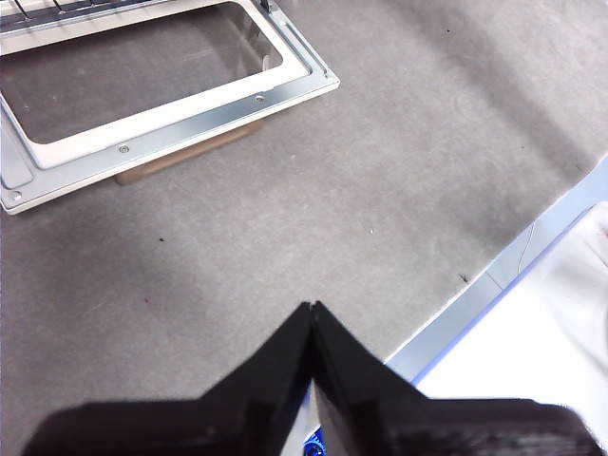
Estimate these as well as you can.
In the end effector's own frame, reaching the cream Toshiba oven takes a move of 18 cm left, 6 cm up and 31 cm forward.
